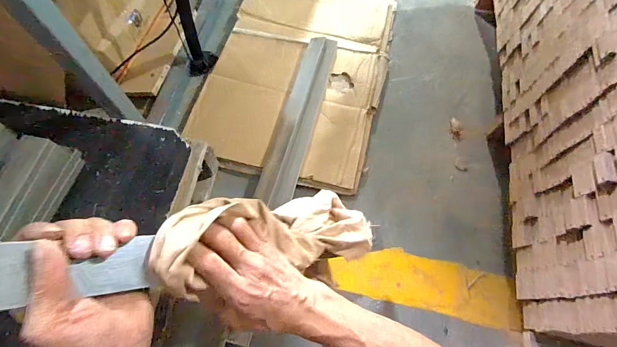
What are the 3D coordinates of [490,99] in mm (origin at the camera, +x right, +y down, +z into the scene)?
(534, -216, 898)

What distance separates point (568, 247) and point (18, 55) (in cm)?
108.7

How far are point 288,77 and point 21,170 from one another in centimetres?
57.3

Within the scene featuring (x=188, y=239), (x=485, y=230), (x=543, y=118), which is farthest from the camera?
(x=485, y=230)

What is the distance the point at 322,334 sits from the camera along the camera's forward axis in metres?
0.32

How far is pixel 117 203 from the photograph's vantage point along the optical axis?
0.55 meters

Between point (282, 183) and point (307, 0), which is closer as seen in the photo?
point (282, 183)

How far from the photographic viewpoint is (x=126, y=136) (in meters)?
0.59

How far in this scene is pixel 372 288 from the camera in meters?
0.66

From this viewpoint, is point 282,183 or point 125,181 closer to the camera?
point 125,181

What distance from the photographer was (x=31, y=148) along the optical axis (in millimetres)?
500

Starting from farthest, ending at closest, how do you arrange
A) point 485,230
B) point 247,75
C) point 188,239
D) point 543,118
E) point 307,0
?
point 307,0 → point 247,75 → point 485,230 → point 543,118 → point 188,239

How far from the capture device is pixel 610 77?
1.481 feet

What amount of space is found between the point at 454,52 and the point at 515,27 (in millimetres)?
280

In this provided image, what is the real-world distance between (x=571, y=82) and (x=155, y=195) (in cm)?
76.4

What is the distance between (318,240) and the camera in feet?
1.29

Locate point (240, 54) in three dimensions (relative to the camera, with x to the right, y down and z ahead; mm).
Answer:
(-187, -327, 840)

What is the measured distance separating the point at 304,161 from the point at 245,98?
8.98 inches

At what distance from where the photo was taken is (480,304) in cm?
65.6

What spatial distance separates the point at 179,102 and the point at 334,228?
0.59 meters

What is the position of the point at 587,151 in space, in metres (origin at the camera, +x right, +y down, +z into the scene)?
(0.432, -0.034, 0.474)

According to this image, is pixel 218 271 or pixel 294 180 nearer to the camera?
pixel 218 271

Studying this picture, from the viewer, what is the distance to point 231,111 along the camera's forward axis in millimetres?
769
